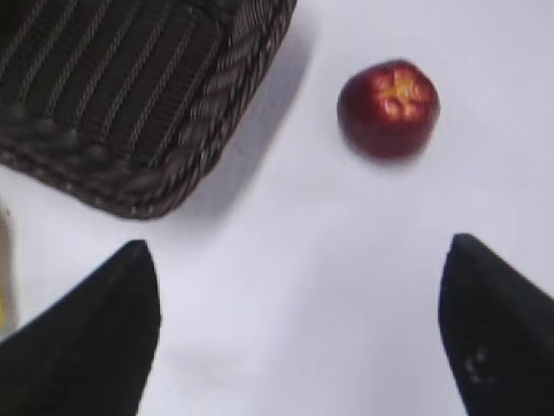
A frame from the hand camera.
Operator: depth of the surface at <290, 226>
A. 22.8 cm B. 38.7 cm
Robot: B
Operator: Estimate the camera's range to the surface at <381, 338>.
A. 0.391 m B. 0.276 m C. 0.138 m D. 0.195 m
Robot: A
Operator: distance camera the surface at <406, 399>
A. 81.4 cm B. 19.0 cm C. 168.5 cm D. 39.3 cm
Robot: D
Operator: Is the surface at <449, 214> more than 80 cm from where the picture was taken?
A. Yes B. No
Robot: B
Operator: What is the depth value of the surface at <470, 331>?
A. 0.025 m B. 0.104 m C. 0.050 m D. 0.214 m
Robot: B
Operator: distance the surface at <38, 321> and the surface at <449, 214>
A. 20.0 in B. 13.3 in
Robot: B
